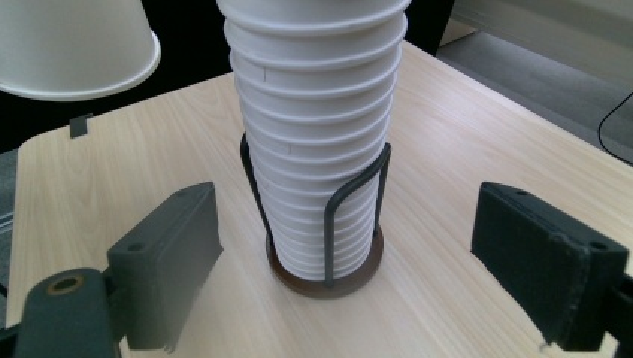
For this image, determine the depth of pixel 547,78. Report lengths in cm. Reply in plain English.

Maybe 153.8 centimetres.

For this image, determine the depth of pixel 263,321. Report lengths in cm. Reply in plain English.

Maybe 26.1 centimetres.

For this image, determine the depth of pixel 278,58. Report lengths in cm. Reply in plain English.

Maybe 13.4 centimetres.

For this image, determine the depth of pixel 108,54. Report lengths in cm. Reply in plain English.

Maybe 14.3 centimetres.

